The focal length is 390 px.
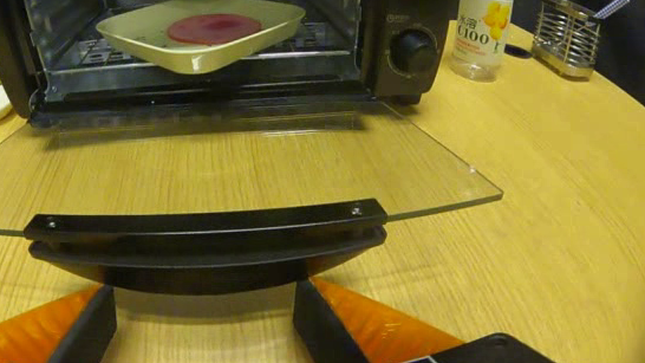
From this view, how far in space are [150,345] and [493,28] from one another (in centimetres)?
38.8

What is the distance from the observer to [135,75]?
23.1 centimetres

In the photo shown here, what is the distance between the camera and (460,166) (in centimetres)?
25.5

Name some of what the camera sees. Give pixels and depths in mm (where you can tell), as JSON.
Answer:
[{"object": "small bottle", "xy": [481, 4], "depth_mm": 306}, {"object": "wire holder", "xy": [569, 34]}, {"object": "wooden table", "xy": [578, 206]}]

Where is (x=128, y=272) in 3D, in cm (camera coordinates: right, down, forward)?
(-5.8, 3.5, 10.5)

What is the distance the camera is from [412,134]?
280mm

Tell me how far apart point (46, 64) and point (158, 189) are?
0.146 meters

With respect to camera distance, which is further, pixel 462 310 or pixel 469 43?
pixel 469 43

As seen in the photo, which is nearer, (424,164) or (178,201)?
(178,201)

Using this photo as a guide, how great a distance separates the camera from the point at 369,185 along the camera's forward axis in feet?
0.758

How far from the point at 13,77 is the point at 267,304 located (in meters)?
0.238

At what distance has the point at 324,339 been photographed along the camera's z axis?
0.120 meters

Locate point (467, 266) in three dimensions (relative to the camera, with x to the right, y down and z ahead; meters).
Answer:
(0.080, 0.052, 0.189)

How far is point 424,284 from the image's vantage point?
0.586ft

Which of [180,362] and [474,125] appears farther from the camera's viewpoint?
[474,125]

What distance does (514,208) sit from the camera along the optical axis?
8.86 inches

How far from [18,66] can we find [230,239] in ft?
0.725

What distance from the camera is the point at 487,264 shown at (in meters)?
0.190
